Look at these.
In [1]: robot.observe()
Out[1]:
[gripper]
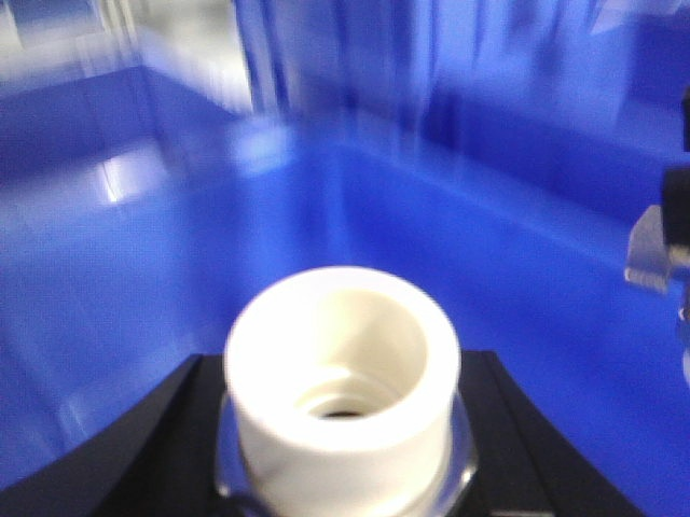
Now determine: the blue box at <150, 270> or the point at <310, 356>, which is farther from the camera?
the blue box at <150, 270>
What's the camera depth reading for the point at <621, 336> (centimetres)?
~30.8 centimeters
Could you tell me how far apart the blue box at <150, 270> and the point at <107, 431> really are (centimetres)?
~33.5 centimeters
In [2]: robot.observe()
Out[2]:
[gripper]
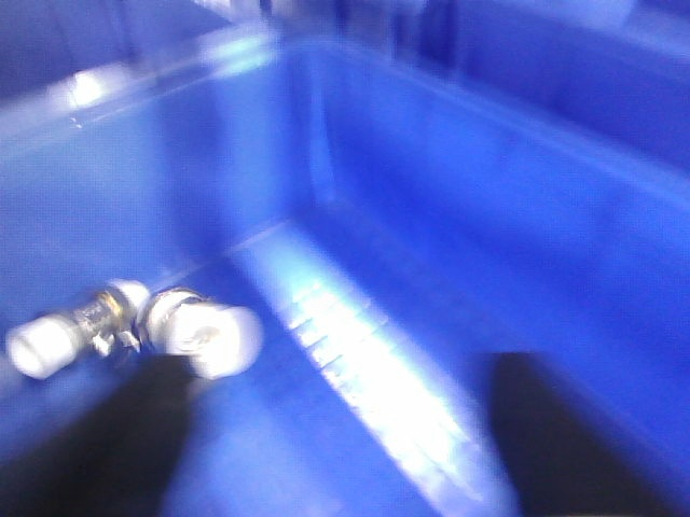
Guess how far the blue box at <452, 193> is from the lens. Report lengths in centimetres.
~37.6 centimeters
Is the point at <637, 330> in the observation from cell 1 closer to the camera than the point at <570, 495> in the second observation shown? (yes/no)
no
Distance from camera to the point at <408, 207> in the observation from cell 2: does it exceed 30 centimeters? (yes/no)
yes
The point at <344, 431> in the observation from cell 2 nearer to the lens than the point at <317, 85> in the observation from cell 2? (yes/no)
yes
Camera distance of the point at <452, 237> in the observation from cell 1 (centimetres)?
~39.5 centimeters
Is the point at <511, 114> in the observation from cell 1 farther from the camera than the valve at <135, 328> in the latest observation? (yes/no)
yes
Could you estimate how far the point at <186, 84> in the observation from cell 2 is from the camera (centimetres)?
~37.2 centimeters
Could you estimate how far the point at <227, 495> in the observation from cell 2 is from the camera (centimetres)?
~32.8 centimeters
